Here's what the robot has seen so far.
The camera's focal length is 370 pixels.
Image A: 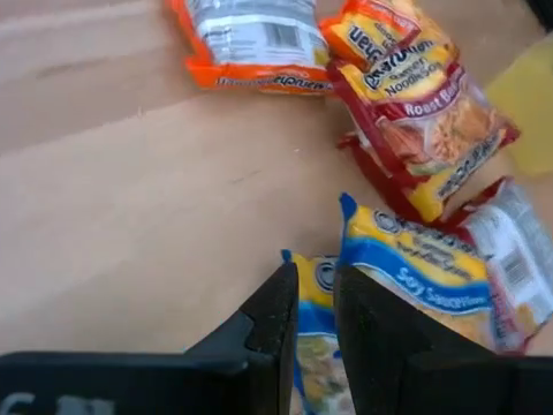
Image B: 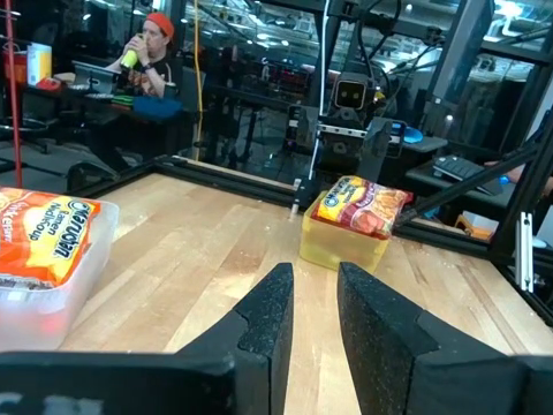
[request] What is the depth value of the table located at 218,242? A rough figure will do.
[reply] ~56 cm.
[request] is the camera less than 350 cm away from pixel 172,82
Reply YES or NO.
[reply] YES.
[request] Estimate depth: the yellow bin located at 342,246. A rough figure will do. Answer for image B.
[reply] ~54 cm.
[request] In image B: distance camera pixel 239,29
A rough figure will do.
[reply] ~313 cm.
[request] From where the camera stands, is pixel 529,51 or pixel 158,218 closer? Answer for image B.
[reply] Pixel 158,218.
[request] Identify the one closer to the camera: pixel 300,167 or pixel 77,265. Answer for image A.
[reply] Pixel 77,265.
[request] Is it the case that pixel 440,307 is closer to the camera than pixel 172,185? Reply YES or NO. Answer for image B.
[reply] YES.
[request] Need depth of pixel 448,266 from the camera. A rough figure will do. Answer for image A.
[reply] ~25 cm.
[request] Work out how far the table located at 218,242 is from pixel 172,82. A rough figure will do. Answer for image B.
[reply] ~207 cm.
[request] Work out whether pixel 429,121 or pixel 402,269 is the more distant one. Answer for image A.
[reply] Pixel 429,121.
